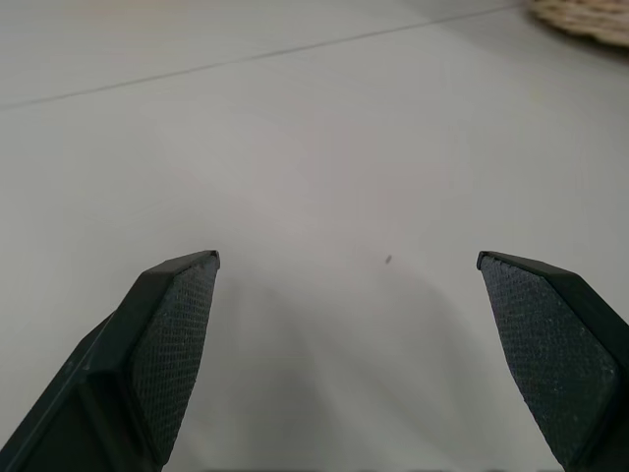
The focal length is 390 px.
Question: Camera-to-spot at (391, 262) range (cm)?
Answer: 14.8

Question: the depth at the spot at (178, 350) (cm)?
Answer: 7.5

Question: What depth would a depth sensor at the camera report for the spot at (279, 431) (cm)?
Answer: 10.2

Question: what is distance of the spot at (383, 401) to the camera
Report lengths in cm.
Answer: 11.3

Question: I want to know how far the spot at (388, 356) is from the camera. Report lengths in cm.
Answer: 12.2

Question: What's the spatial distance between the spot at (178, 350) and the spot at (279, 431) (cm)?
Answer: 4.4

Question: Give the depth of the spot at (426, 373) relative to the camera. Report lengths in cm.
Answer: 11.8

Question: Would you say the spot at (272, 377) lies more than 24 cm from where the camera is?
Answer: No.

